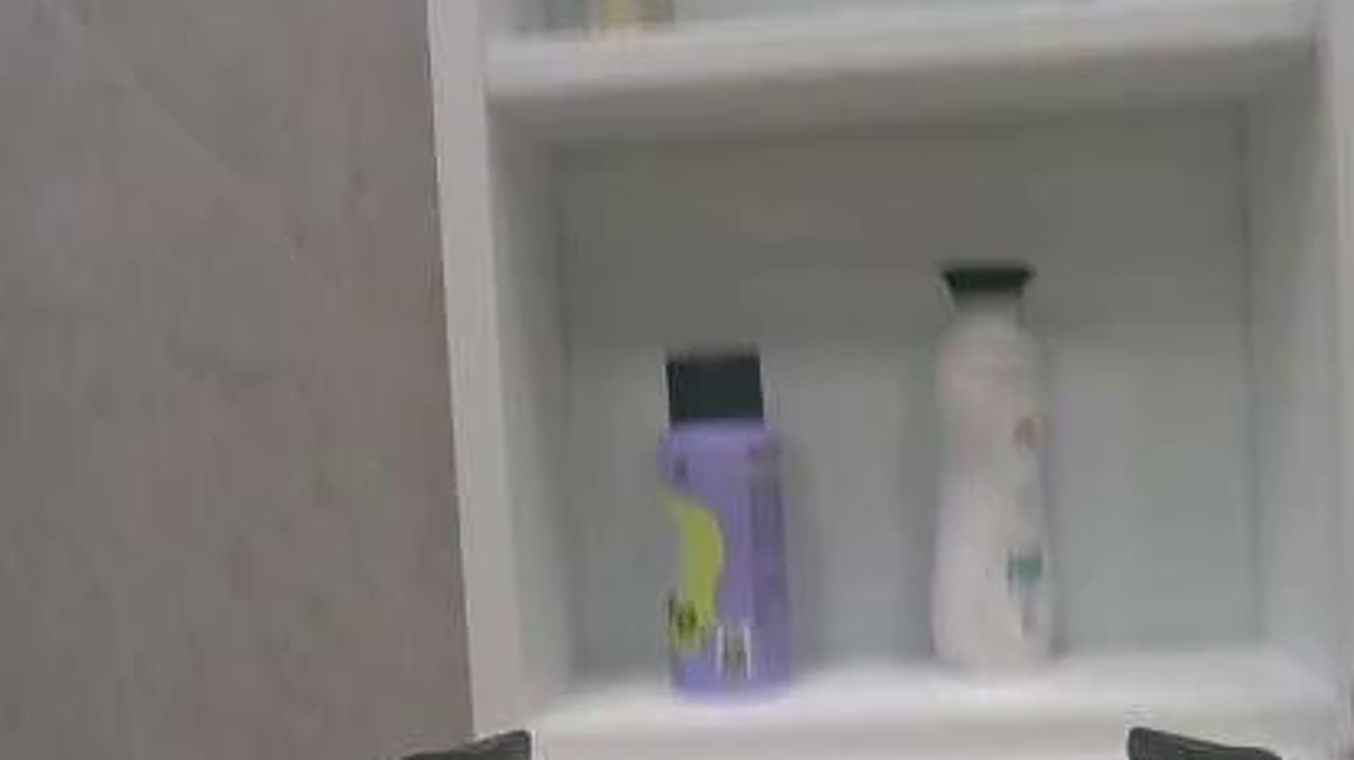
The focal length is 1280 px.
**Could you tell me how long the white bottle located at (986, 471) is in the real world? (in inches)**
5.6 inches

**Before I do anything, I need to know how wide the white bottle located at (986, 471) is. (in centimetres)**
3.7 centimetres

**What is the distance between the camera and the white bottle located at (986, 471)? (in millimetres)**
451 millimetres

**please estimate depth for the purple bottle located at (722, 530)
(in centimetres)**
44.1 centimetres

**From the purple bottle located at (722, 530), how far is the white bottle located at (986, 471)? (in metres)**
0.095 metres

